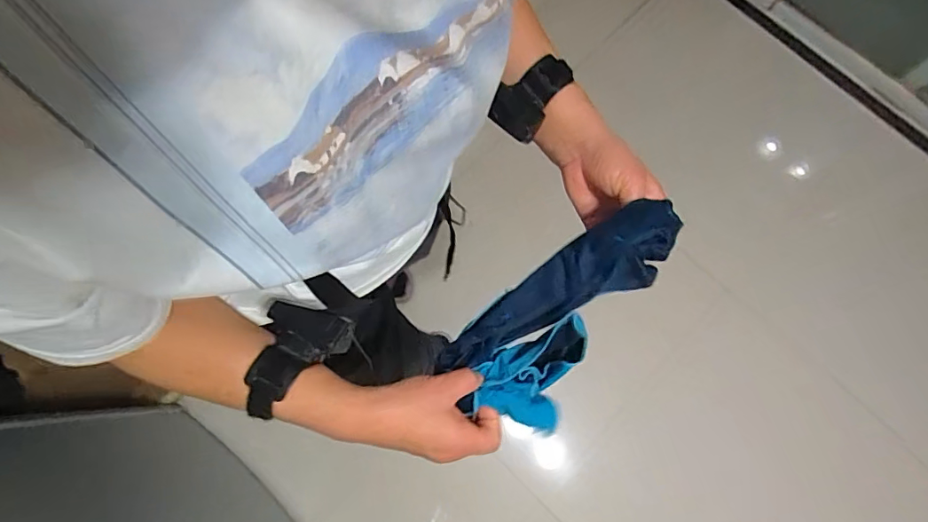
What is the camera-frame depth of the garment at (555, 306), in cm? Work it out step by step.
Edges: (647, 198), (501, 414)
Real span across the line of sight: about 24.4 cm
Apparent span = sqrt((647 - 501)^2 + (414 - 198)^2) = 261 px
Focal length: about 500 px
Depth = focal length * real span / apparent span = 500 * 24.4 / 261 = 46.7 cm
